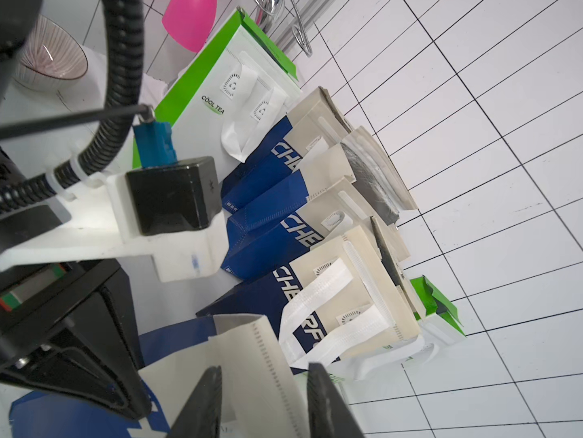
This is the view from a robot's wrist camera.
By my estimate, the surface at x=92, y=356 is 13.6 cm from the camera.
The actual distance between the surface at x=494, y=322 and the surface at x=463, y=343 is close to 6.3 cm.
From the lens, the surface at x=494, y=322 is about 50.2 cm away.
The depth of the surface at x=572, y=131 is 47.0 cm.
The surface at x=463, y=343 sits 52.3 cm from the camera.
The depth of the surface at x=385, y=268 is 31.8 cm.
The camera's distance to the surface at x=2, y=364 comes out to 9.4 cm.
